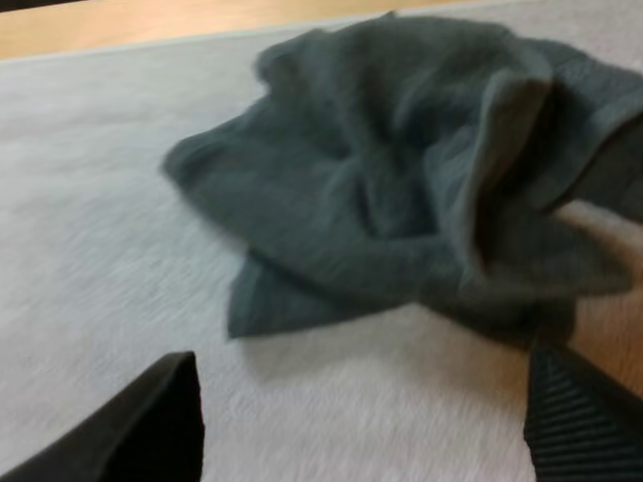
Operator: Work out whether the towel @ (404, 191) or point (13, 441) is the more distant one.
Robot: point (13, 441)
Operator: Work out whether point (163, 230) or point (249, 264) is the more distant one.
Robot: point (163, 230)
Operator: Work out whether point (283, 385) or point (634, 209) is the more distant one.
Robot: point (283, 385)
Operator: How far is point (634, 209) located from point (13, 441) in m?
Robot: 0.384
Operator: What's the depth to point (636, 153) in m?
Robot: 0.297
Operator: What's the camera depth reading for point (444, 271) in m?
Robot: 0.290
Operator: How far is the towel @ (404, 191) away from point (283, 385) in m?
Robot: 0.132
